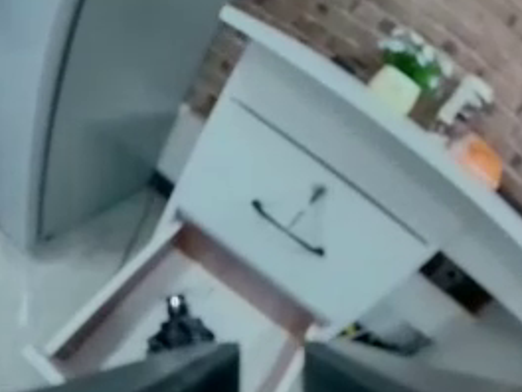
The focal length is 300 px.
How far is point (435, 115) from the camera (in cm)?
69.0
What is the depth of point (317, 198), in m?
0.35
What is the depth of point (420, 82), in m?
0.65
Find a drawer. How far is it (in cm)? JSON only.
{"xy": [250, 187], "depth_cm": 37.6}
